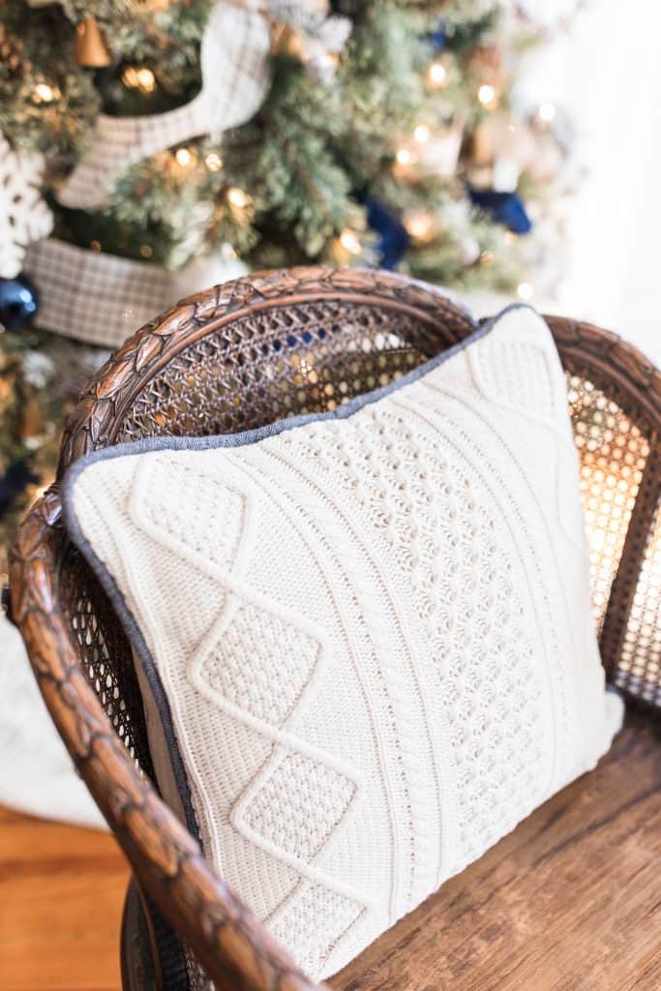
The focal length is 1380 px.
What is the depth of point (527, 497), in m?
1.239
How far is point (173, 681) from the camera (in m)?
1.068
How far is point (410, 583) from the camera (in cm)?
114.7
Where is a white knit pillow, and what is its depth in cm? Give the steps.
Position in the image: (362, 633)
Opposite edges: (283, 941), (505, 312)
Size in pixels = √((505 − 283)² + (941 − 312)²) = 667 px
True size ≈ 55.0 cm
Depth = focal length × true size / size in pixels = 1380 × 55.0 / 667 = 113.8 cm
